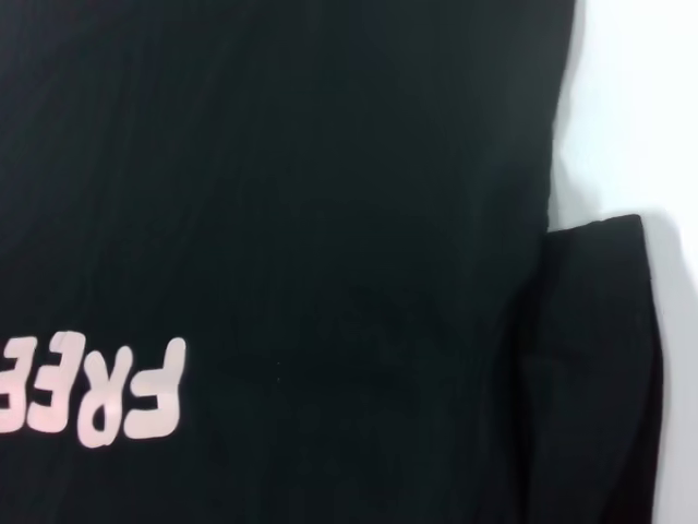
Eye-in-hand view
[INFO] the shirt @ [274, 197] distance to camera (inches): 12.5
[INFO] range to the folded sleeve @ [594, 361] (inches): 8.5
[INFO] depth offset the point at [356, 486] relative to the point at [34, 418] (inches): -4.4
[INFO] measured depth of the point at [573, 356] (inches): 8.7
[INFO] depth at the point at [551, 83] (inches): 10.2
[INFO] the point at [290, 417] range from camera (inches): 10.8
